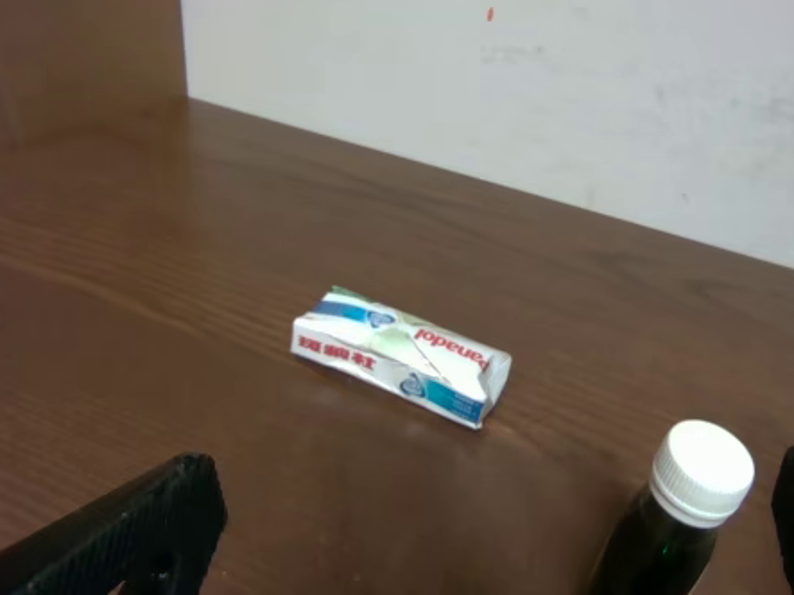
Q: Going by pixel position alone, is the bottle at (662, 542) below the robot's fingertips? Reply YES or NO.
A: YES.
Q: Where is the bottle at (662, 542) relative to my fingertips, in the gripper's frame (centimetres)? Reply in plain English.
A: Using the gripper's own axes, the move from the fingertips to the bottle at (662, 542) is 5.9 cm right, 9.1 cm down and 6.2 cm forward.
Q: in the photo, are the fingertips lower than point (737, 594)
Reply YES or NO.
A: NO.
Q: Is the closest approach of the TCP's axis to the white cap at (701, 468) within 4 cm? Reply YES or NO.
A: NO.
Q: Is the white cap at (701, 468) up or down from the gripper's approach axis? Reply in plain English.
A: In the gripper's own frame, the vertical direction toward the white cap at (701, 468) is down.
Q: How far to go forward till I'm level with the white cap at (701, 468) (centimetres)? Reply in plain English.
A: Along the gripper's pointing direction, the white cap at (701, 468) lies ahead of the fingertips by 6.6 cm.
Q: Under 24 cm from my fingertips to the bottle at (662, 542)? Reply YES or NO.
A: YES.
